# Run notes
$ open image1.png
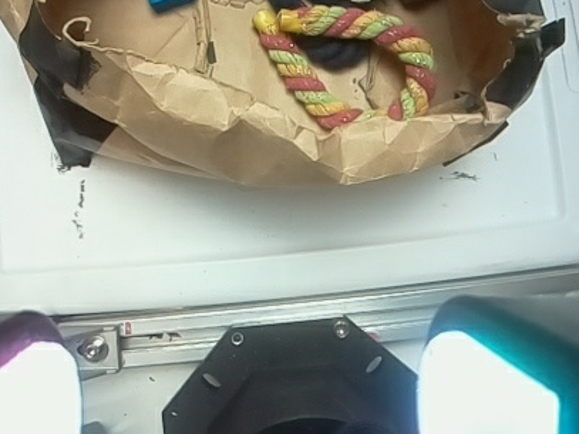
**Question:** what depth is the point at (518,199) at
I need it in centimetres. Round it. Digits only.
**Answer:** 32

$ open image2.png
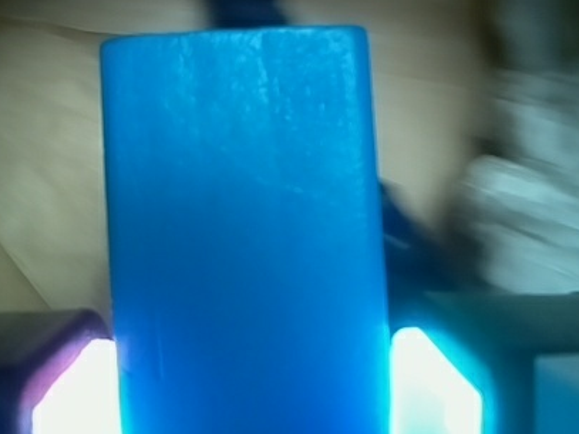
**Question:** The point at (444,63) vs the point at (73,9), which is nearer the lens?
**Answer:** point at (73,9)

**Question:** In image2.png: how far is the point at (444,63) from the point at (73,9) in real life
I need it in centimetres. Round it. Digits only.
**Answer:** 10

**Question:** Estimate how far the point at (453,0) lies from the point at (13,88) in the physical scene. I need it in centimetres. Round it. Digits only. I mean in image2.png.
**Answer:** 12

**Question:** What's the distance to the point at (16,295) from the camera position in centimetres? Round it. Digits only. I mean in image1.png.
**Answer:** 29

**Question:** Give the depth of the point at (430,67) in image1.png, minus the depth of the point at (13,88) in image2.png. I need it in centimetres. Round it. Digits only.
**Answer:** 18

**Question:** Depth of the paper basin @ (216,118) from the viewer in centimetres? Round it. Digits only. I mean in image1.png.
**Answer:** 19

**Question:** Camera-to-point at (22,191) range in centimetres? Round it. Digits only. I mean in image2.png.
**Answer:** 11

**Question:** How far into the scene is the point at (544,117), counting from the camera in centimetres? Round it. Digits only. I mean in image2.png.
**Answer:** 12

